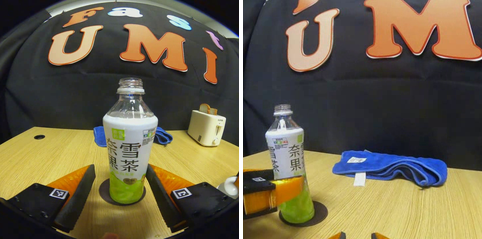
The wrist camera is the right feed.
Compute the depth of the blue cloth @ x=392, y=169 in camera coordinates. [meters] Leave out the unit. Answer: 0.471
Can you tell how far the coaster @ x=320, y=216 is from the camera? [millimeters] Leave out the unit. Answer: 272
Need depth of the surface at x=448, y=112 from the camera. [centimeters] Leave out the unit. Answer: 50.1
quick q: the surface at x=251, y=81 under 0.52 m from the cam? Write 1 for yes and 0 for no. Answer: 0
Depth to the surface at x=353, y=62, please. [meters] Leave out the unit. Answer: 0.618
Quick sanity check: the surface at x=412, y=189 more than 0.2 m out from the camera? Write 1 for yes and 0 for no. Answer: 1
